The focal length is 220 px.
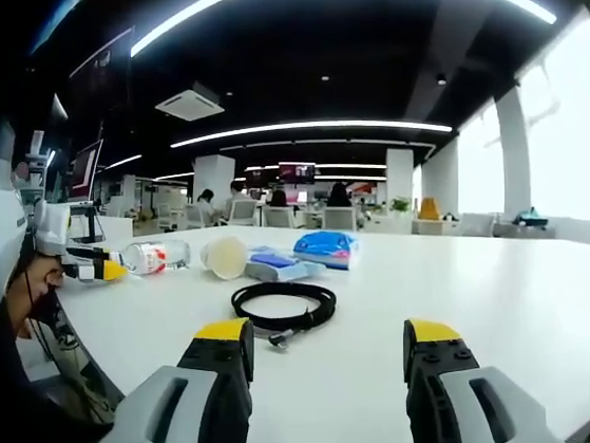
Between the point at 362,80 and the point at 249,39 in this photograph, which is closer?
the point at 249,39

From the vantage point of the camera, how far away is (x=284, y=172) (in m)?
3.755

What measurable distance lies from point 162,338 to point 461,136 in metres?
4.353

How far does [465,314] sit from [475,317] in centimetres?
1.6

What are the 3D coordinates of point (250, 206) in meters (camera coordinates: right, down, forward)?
(-0.690, -0.228, 3.453)

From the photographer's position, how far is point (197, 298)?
301 millimetres

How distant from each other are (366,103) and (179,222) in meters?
4.218

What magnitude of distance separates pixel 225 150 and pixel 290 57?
336.6 centimetres

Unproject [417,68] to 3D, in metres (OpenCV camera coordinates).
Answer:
(1.564, -2.106, 2.184)

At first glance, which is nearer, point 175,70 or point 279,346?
point 279,346

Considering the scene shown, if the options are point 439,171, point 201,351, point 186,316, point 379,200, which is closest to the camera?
point 201,351

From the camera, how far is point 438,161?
3974mm

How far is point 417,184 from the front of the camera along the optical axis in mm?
4716

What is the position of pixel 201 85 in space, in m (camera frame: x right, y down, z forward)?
(-1.537, -2.084, 2.814)

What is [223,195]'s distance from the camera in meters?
5.221

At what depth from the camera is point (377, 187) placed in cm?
480.9

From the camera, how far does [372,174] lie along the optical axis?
485.1 centimetres

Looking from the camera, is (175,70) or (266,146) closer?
(175,70)

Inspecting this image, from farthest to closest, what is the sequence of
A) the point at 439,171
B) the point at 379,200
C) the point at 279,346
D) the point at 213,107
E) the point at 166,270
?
the point at 379,200 → the point at 439,171 → the point at 213,107 → the point at 166,270 → the point at 279,346

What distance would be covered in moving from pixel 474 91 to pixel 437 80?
2.269ft

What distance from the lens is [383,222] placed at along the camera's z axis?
3.118m

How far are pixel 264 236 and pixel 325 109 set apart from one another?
11.790ft

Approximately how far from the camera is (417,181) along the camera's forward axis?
4724 millimetres
